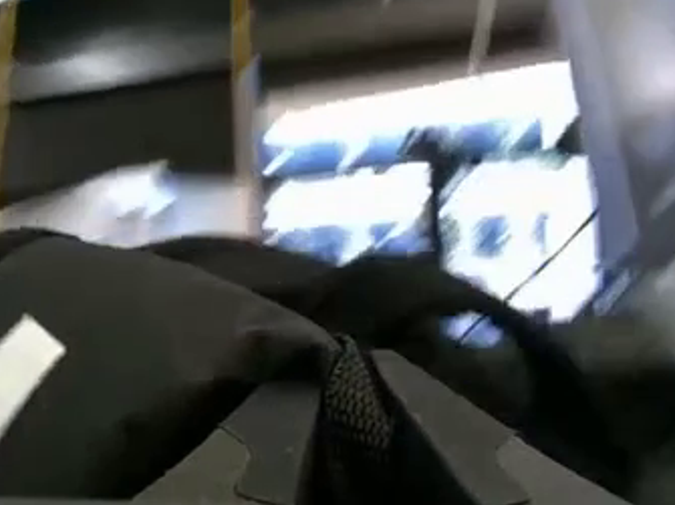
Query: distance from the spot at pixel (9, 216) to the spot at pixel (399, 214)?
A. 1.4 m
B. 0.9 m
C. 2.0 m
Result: C
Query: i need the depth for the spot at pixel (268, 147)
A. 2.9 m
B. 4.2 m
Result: A
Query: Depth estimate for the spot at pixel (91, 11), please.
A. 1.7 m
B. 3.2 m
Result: B
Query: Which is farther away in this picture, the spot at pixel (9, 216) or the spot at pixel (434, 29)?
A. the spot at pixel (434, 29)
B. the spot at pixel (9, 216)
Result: B
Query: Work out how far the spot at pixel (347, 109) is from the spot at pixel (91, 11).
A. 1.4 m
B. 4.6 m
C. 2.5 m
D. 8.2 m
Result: A
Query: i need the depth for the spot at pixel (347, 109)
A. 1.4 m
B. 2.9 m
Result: B
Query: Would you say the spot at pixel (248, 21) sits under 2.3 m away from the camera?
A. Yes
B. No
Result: B
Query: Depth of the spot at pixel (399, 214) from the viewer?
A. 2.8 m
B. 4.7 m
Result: A
